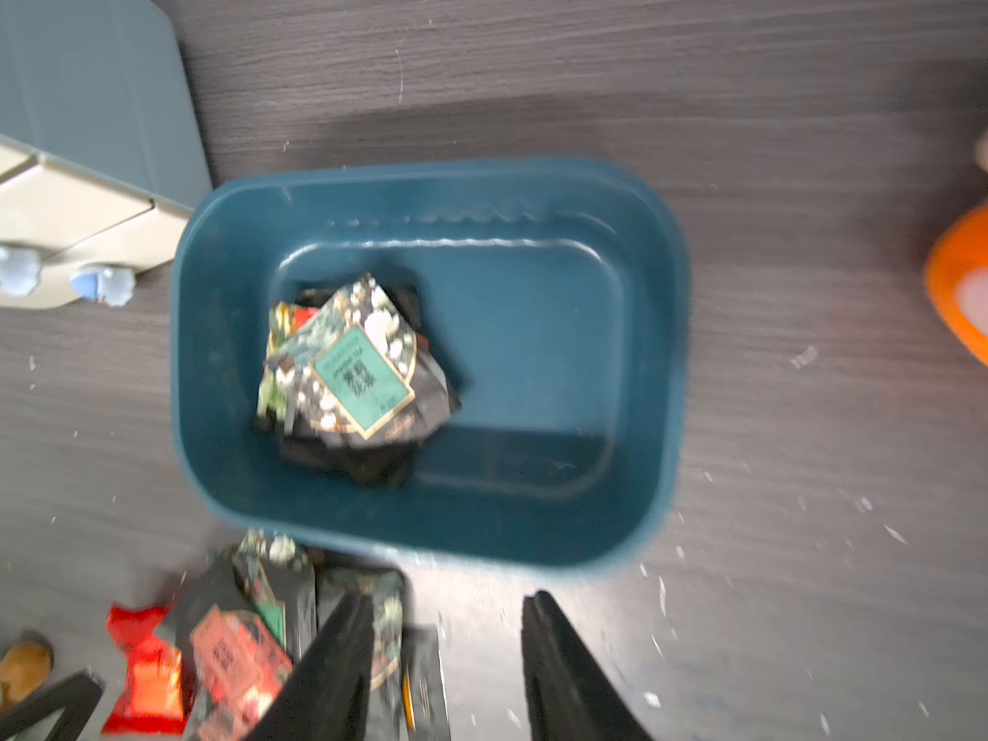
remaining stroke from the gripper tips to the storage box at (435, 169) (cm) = 13.8
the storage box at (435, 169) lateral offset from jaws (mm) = 12 to the left
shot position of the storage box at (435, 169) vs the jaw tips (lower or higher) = higher
